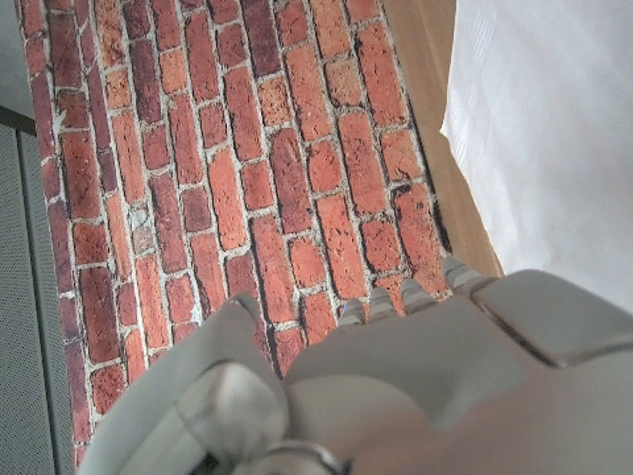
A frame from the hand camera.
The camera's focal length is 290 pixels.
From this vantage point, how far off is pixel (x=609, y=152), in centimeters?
9.2 centimeters

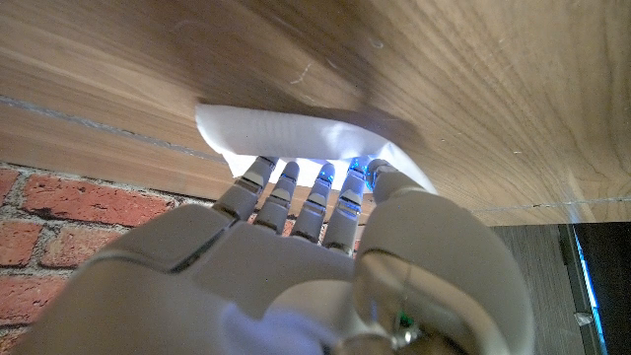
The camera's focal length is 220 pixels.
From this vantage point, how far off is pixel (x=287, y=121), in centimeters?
14.8 centimeters

